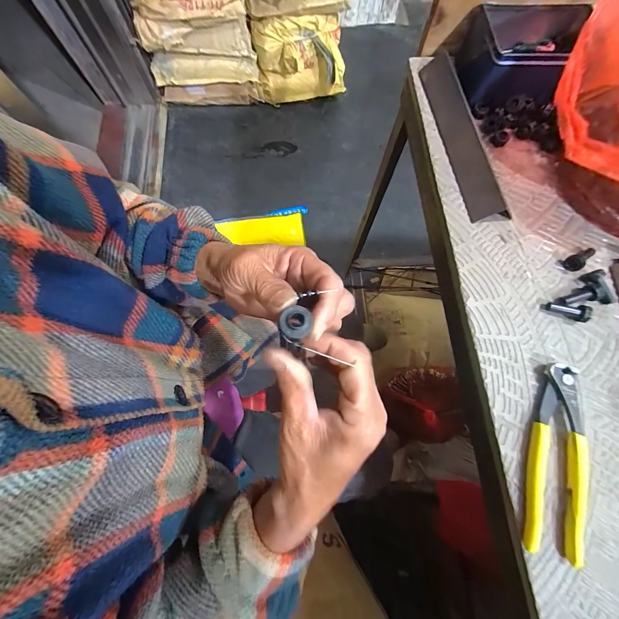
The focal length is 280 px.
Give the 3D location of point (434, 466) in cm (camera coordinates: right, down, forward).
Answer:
(41.3, 51.9, 92.0)

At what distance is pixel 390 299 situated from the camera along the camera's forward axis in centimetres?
102.0

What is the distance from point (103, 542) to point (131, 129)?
195.8 centimetres

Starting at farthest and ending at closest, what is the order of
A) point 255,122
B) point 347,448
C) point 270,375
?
point 255,122 → point 270,375 → point 347,448

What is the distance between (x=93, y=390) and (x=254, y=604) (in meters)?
0.176

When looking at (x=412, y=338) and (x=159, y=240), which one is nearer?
(x=159, y=240)

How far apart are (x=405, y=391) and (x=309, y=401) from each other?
84.5cm

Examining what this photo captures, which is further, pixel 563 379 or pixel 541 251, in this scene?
pixel 541 251

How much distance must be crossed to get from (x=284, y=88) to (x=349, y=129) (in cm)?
38.2

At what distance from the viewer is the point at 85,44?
1.209 m

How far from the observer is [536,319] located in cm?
29.9

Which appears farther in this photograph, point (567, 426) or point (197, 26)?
point (197, 26)

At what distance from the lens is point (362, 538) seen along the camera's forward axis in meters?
1.032

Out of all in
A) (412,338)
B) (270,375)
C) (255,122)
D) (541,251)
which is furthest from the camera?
(255,122)

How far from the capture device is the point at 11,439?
12.5 centimetres

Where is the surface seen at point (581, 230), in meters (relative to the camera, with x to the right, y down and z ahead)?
(0.327, -0.095, 0.334)

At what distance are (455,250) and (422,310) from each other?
0.712m

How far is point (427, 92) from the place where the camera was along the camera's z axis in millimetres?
377

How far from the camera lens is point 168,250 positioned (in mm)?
246

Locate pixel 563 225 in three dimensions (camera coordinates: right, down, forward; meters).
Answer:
(0.305, -0.101, 0.334)

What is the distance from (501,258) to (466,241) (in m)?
0.044

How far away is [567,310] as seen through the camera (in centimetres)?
29.3

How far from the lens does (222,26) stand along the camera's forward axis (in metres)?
1.149
